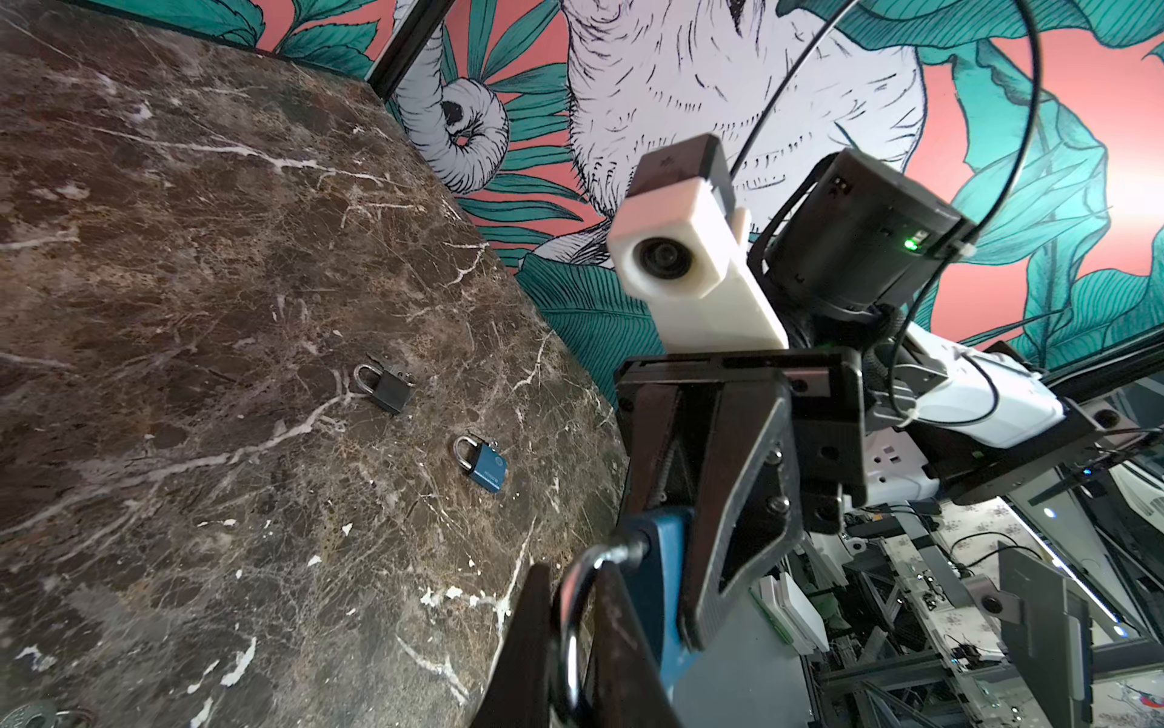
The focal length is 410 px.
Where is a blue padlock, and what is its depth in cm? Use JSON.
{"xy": [482, 463], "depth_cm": 41.0}
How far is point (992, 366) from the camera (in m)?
0.302
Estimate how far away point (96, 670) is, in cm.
18.6
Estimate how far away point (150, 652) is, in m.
0.200
